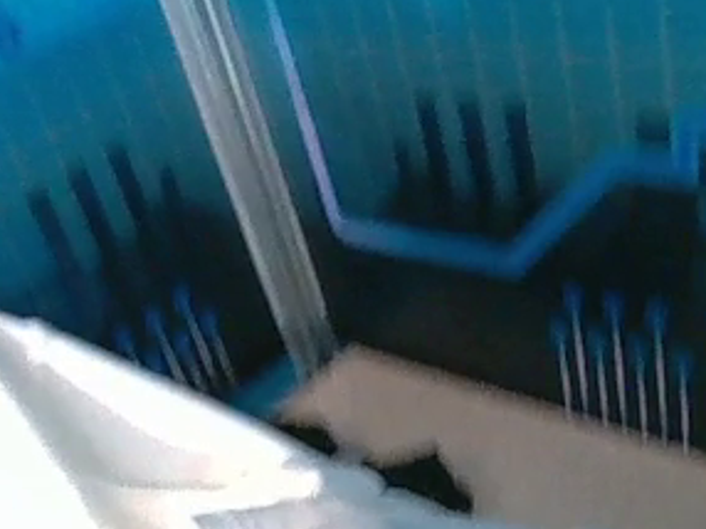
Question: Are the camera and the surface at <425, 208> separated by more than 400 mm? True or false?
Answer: true

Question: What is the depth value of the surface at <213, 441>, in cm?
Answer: 30.4 cm

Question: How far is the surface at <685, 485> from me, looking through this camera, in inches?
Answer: 29.5 in

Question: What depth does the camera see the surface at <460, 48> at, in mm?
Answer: 736 mm

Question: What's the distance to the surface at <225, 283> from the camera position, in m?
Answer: 0.992 m

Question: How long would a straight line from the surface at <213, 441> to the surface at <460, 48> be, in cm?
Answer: 49.9 cm

